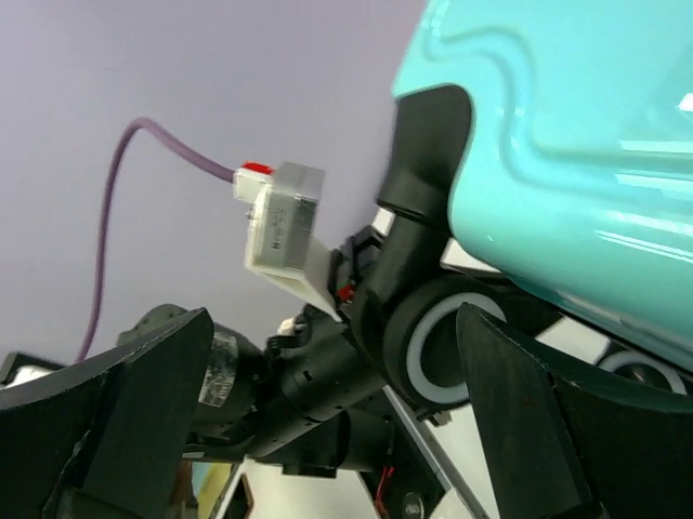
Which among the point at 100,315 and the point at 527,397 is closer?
the point at 527,397

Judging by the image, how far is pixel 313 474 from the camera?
1.296 feet

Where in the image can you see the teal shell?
(563, 162)

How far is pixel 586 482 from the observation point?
0.231 feet

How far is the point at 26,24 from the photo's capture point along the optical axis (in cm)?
47.4

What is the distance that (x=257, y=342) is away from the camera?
714 millimetres

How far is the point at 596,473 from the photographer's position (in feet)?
0.222

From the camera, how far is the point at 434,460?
1.318 feet

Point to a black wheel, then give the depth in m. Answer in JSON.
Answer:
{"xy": [433, 346], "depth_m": 0.174}

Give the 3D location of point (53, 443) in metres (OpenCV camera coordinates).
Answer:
(-0.049, 0.030, 0.071)

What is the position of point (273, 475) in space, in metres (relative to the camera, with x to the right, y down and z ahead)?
(-0.123, 0.347, 0.694)

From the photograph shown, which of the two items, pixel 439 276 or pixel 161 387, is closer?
pixel 161 387

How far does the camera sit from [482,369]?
124 mm

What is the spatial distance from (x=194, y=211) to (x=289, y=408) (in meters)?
0.434

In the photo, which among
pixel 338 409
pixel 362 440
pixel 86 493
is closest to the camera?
pixel 86 493

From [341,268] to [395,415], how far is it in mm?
296

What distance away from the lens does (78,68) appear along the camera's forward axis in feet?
1.643

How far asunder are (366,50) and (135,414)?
601 millimetres
